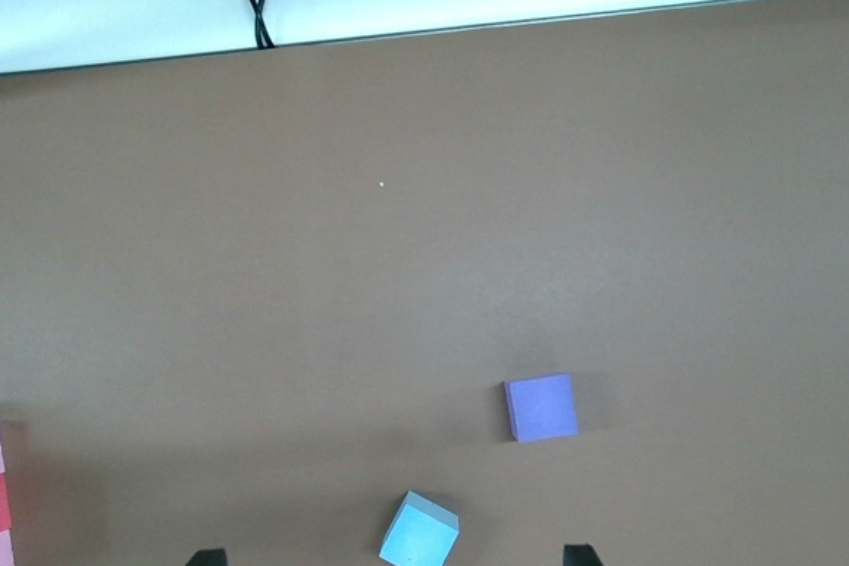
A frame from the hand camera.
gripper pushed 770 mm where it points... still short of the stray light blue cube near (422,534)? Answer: no
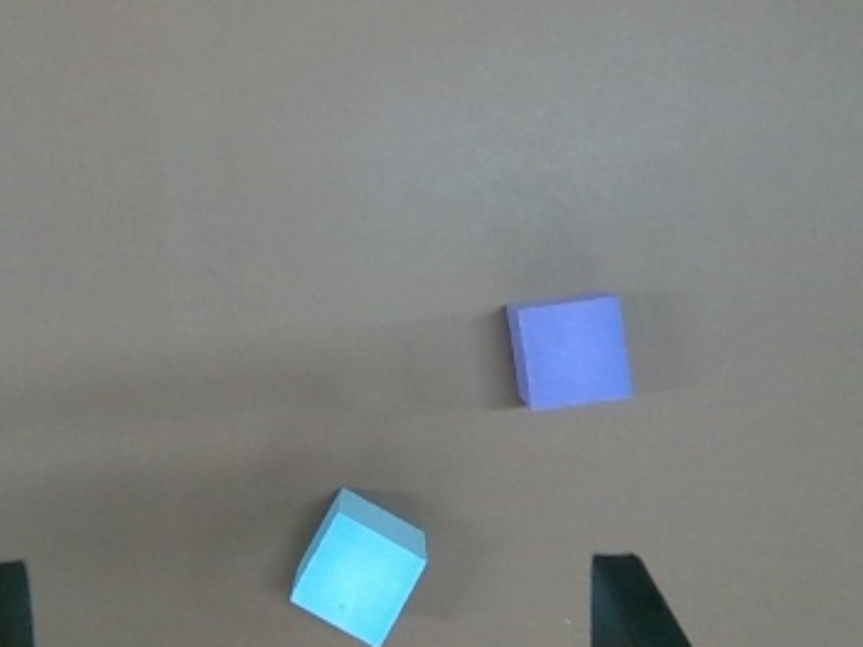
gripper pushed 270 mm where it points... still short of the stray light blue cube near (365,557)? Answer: yes
